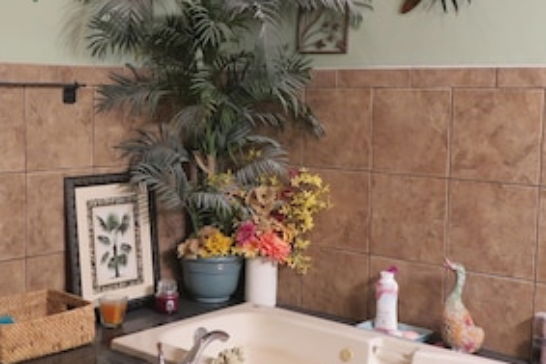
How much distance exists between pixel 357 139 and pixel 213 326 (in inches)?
34.5

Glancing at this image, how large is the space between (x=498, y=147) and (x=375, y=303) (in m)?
0.74

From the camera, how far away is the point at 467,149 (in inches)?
115

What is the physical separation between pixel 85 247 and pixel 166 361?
2.26 feet

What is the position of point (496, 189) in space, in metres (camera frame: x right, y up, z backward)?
(0.73, -0.03, -2.88)

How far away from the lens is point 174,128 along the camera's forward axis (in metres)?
3.21

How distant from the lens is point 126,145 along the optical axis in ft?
10.6

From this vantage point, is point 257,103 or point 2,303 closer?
point 2,303

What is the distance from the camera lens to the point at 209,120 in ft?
10.5

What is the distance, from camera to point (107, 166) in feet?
10.5

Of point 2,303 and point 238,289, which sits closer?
point 2,303

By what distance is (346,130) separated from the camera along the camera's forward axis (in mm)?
3226

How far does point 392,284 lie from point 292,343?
1.38 ft

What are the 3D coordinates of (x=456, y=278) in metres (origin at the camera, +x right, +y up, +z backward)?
(0.62, -0.33, -2.96)

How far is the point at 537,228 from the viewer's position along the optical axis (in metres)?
2.81

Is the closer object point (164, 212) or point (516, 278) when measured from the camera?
point (516, 278)

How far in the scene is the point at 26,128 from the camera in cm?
290

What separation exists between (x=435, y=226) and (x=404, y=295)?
0.93 ft

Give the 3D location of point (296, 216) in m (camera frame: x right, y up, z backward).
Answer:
(0.09, -0.14, -3.31)

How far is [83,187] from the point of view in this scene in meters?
3.11

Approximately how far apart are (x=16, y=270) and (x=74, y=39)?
0.87 metres
